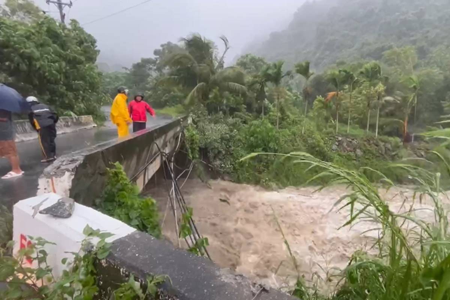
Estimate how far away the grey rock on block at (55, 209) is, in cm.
177.8
